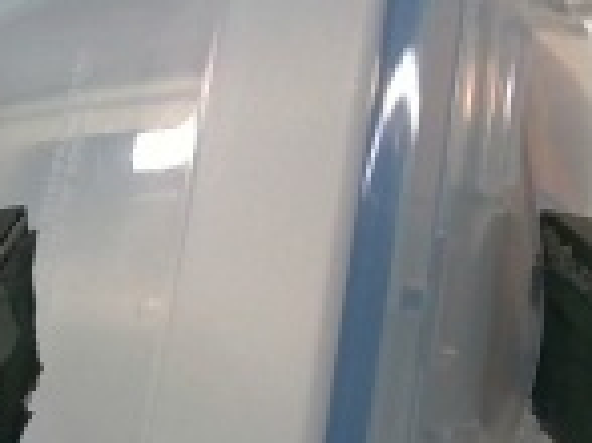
- Distance from camera to the spot at [62, 267] minus distance to the spot at [316, 316]: what is it, in centimeters?
- 2.6 cm
- distance camera the container at pixel [203, 243]
(in centimeters)
- 9.2 cm
- Not the pixel distance, the real one: how far is the container at pixel [203, 243] from the spot at [146, 199], in centimeters?
- 1.2 cm
- What is the depth value of the spot at [146, 199], in centimeters?
- 9.9 cm
- Tell me the distance from the camera to the spot at [211, 263]. (in centimeters)
- 9.1 cm
- i need the depth for the spot at [42, 392]
(in centimeters)
- 10.1 cm
- For this image, determine the depth of the spot at [461, 14]. (in centimeters)
- 8.2 cm
- How far are the spot at [42, 392] and the spot at [304, 203] from each other, in centimeters?
- 4.1 cm
